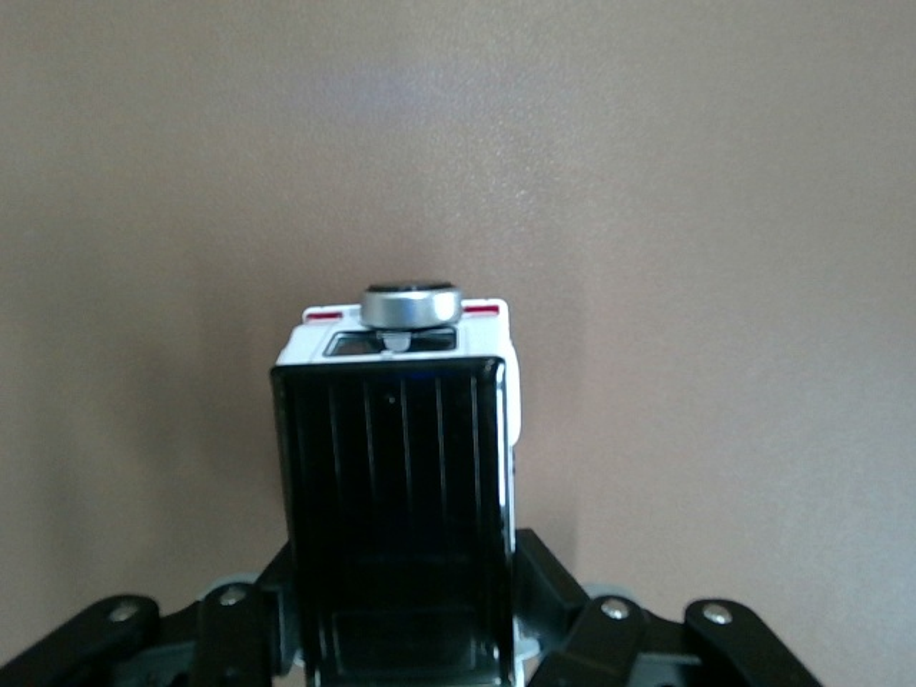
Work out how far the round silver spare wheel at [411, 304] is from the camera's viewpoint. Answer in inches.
I'd say 4.4 inches.

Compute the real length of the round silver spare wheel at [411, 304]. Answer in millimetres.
21 millimetres, roughly.

